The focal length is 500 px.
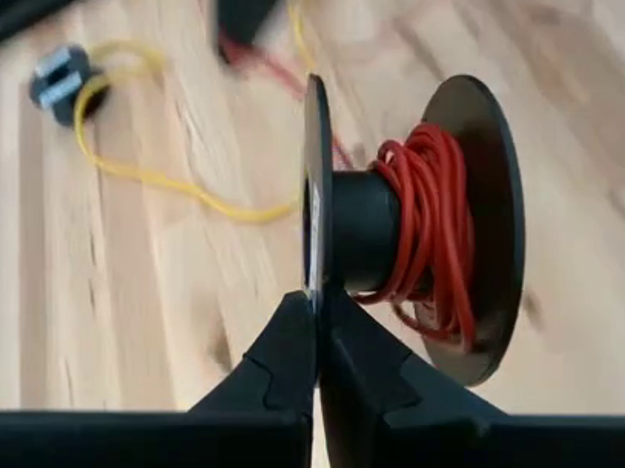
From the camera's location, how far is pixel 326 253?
9.5 cm

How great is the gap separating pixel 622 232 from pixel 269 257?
21.2cm

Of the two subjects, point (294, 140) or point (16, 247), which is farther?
point (16, 247)

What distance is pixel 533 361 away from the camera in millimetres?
279

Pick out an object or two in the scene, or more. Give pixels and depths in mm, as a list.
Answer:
- small black reel (392,230): 106 mm

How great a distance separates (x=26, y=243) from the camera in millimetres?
417

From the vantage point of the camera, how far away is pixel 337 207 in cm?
10.7

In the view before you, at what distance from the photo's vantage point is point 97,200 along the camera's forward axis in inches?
16.21

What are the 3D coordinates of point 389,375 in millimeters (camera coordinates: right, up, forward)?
(10, -19, 68)

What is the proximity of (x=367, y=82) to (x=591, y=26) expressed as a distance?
151mm

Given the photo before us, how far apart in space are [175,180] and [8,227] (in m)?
0.174

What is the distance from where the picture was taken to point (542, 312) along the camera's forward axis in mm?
288

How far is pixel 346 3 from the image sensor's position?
41.3 cm

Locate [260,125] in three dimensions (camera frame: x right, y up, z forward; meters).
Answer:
(-0.042, 0.087, 0.392)

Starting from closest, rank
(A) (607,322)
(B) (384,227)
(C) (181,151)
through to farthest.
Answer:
(B) (384,227), (A) (607,322), (C) (181,151)

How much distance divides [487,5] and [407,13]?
0.189ft

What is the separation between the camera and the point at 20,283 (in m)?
0.401

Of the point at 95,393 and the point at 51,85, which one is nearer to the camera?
the point at 95,393
